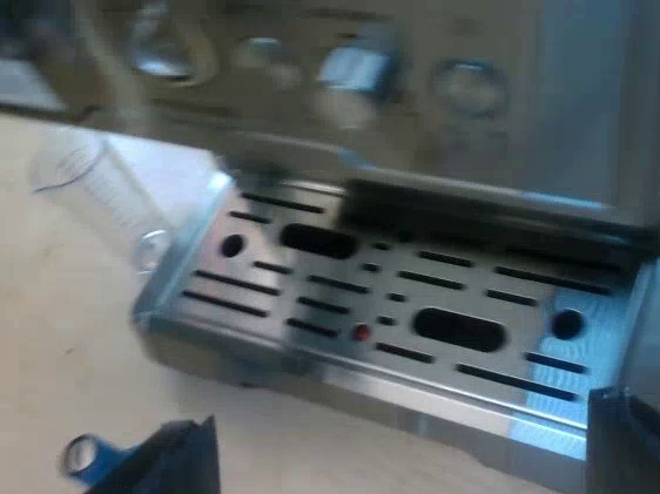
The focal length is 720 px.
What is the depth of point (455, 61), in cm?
18.0
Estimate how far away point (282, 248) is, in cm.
46.3
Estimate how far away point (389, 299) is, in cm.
42.3
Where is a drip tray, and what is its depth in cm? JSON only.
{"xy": [460, 345], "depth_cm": 39.9}
